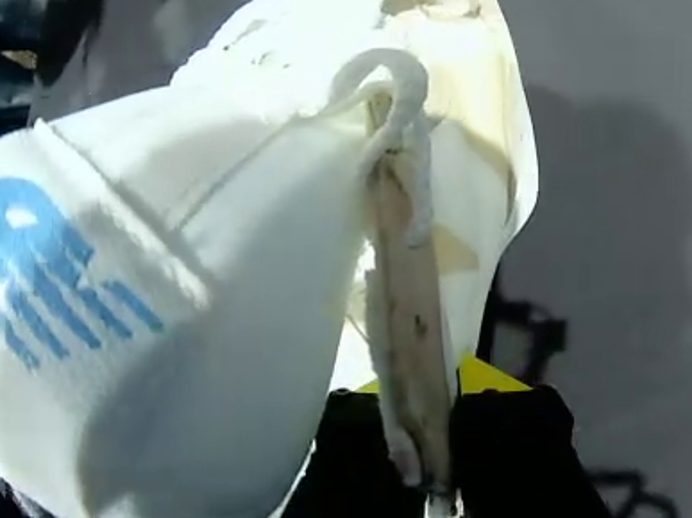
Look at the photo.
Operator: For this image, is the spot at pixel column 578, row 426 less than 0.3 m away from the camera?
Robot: yep
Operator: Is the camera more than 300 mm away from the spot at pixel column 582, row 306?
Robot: nope
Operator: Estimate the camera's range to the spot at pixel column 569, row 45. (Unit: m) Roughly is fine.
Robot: 0.15
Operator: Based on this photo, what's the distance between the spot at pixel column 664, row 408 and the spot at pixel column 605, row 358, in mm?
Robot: 61
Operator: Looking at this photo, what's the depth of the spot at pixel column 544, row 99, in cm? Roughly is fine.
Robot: 16
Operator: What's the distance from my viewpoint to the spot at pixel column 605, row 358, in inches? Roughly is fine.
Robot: 6
